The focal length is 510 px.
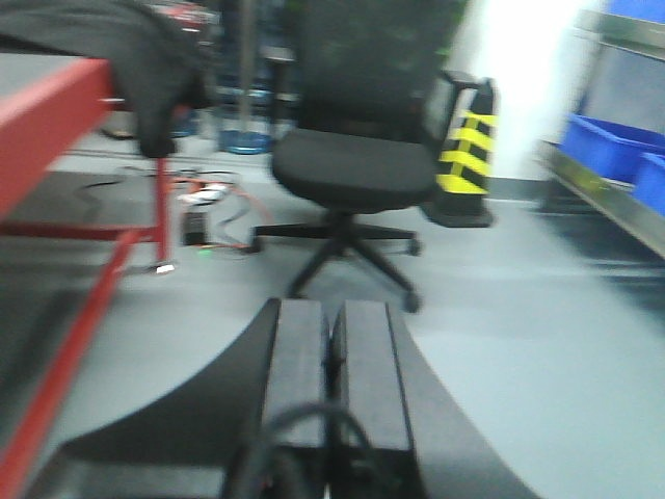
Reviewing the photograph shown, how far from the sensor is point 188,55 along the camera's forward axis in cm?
109.1

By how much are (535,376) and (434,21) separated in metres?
1.14

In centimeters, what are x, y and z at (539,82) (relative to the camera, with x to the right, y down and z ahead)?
(97.7, -64.2, 231.2)

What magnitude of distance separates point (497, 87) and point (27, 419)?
216.1 centimetres

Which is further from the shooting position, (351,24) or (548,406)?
(351,24)

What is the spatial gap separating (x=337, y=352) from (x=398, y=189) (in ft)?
4.30

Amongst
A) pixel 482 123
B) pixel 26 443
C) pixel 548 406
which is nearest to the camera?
pixel 26 443

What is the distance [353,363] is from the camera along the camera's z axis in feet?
0.31

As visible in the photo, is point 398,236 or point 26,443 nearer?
point 26,443

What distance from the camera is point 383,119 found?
177.4cm

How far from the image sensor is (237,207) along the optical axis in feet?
7.06

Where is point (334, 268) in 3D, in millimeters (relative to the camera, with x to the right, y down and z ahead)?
(44, 151, 1804)

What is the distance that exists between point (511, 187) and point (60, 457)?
266.7 centimetres

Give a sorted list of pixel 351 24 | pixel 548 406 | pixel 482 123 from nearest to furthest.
pixel 548 406
pixel 351 24
pixel 482 123

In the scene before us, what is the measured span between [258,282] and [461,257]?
2.717 feet

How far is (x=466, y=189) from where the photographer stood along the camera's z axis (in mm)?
2271

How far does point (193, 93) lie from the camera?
1.15 metres

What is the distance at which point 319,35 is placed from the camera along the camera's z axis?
1691mm

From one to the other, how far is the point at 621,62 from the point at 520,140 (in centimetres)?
51.1

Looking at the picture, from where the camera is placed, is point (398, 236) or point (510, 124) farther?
point (510, 124)

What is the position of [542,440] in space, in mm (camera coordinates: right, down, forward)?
(519, 504, 1212)

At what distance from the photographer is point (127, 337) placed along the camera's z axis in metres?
1.36

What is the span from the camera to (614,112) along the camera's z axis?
2318 millimetres
